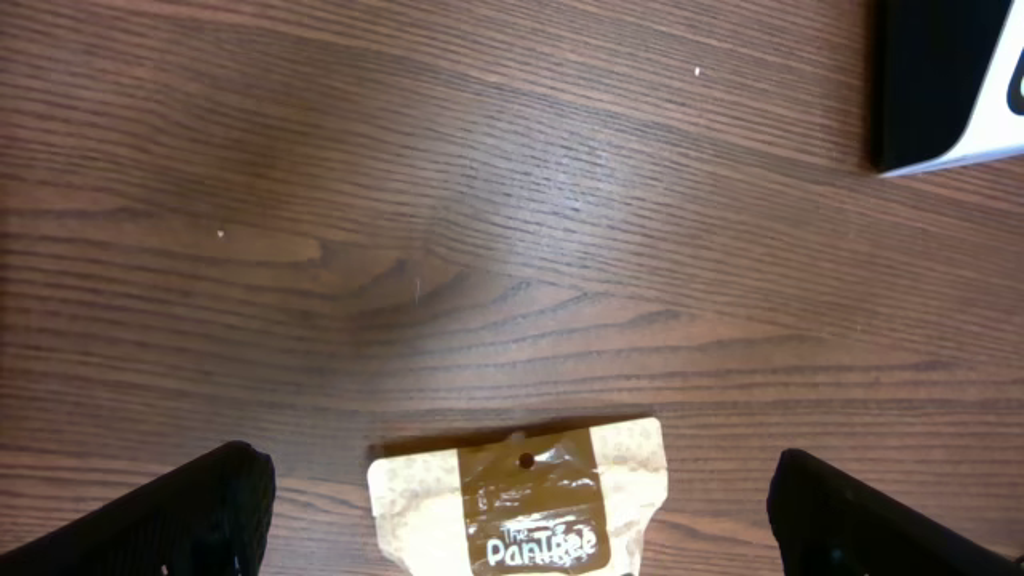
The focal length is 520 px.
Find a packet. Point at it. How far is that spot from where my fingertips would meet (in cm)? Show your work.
Where the fingertips would meet: at (509, 473), depth ≈ 9.5 cm
Packet: at (524, 506), depth ≈ 26.8 cm
Ahead = object depth - fingertip depth = 26.8 - 9.5 = 17.3 cm
Right of the fingertips ≈ 0.6 cm
Down from the fingertips ≈ 7.8 cm
Straight-line distance = sqrt(ahead^2 + right^2 + down^2) = sqrt(17.3^2 + 0.6^2 + 7.8^2) = 19.0 cm
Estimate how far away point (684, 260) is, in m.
0.277
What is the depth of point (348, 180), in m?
0.241
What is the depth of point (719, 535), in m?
0.316
